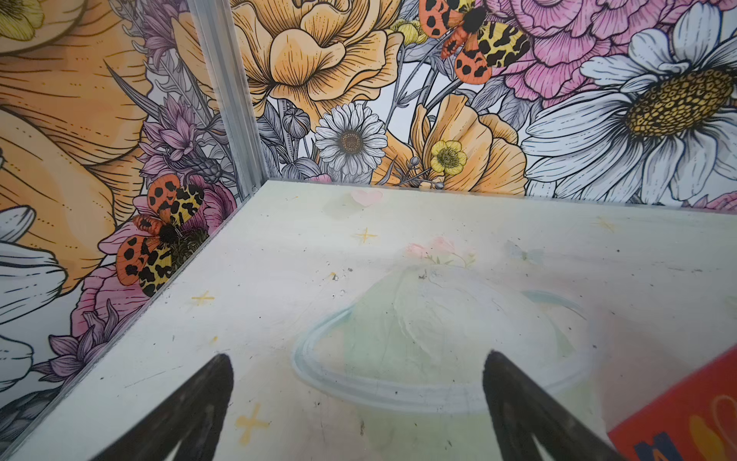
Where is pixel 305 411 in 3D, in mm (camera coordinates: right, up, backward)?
(-40, -130, -190)

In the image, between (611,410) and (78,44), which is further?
(78,44)

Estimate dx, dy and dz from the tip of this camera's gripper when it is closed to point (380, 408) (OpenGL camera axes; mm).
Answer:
(17, -77, -96)

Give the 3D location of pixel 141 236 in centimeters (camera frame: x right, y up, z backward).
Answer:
(-26.3, -1.6, -31.2)

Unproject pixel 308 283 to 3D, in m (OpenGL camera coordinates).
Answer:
(-0.055, -0.063, -0.284)

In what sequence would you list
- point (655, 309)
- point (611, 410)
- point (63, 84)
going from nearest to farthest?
point (611, 410)
point (63, 84)
point (655, 309)

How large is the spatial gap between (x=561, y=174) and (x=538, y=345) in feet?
1.02

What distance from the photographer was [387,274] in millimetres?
292

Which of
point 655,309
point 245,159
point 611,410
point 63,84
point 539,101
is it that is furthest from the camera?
point 245,159

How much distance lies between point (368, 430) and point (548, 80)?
442 mm

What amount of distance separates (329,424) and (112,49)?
38.7 centimetres

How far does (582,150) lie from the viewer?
392 millimetres

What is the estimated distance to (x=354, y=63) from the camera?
0.39 metres

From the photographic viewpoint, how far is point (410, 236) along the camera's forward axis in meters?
0.34

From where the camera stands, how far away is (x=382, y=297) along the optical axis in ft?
0.88

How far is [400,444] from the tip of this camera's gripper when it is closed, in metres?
0.12

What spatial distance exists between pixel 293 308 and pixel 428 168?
0.32 meters

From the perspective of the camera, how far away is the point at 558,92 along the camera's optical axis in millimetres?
359

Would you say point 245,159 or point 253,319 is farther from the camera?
point 245,159

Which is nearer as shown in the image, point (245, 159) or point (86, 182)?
point (86, 182)

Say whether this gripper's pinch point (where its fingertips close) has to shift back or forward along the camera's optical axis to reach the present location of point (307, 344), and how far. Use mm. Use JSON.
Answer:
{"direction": "forward", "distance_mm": 136}

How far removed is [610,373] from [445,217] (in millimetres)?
221

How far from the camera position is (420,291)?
273 mm

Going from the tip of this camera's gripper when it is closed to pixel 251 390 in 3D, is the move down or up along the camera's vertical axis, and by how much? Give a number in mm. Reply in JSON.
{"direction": "down", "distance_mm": 72}

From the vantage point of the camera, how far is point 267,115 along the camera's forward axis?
0.46 meters

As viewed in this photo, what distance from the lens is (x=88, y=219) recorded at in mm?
256

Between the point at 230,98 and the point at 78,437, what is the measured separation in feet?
1.34
